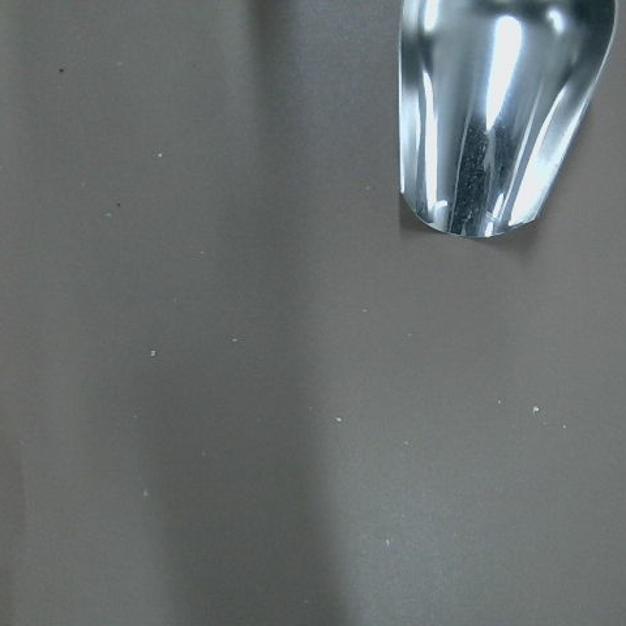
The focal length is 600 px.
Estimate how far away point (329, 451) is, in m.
0.32
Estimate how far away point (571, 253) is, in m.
0.31
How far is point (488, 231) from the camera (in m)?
0.30
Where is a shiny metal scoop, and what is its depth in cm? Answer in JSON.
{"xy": [498, 74], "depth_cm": 28.5}
